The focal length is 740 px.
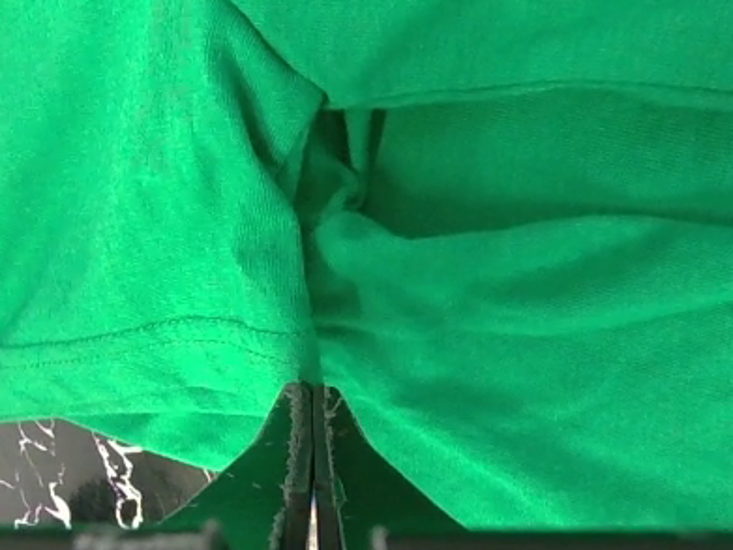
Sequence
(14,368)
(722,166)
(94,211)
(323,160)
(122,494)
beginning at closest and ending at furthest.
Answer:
(722,166), (323,160), (94,211), (14,368), (122,494)

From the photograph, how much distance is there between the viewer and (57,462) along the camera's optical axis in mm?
250

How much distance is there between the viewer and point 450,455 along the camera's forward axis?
161 mm

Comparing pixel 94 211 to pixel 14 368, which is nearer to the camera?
pixel 94 211

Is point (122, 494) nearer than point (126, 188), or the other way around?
point (126, 188)

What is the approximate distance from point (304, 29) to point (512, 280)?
61 millimetres

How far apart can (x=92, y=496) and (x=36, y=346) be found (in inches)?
3.09

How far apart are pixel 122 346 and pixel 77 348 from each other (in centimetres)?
1.7

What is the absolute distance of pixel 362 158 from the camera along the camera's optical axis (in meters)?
0.15

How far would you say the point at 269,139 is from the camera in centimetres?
14.5

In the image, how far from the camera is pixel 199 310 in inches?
6.52

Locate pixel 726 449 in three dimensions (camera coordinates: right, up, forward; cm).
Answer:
(6.8, -3.3, 14.0)

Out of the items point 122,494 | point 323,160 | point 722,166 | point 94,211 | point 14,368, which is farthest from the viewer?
point 122,494

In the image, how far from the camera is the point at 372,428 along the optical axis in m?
0.17

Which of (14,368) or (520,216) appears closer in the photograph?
(520,216)

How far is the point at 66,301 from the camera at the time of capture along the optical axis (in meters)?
0.19

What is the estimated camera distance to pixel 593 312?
0.14m

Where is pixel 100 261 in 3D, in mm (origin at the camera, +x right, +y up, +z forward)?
(-64, 3, 172)

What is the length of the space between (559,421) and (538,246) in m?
0.04

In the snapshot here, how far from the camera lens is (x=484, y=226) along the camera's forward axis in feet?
0.48

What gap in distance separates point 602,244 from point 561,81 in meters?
0.03

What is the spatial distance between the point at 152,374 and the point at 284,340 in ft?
0.15

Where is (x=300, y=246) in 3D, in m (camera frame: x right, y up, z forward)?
(-0.014, 0.006, 0.150)
